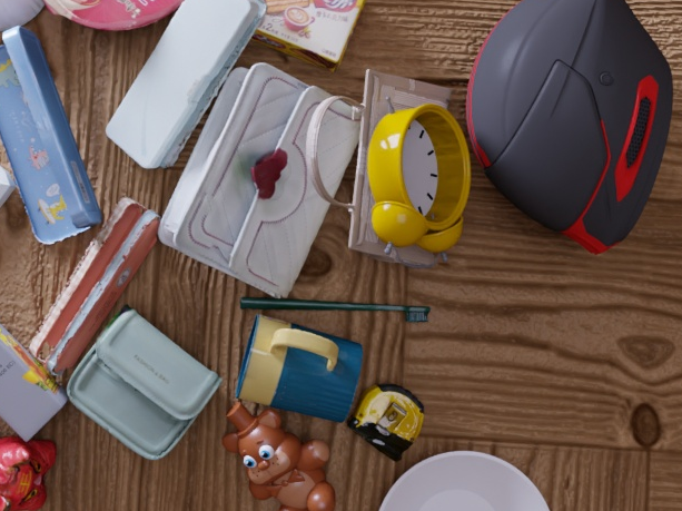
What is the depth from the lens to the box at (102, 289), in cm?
99.7
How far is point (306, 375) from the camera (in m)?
0.922
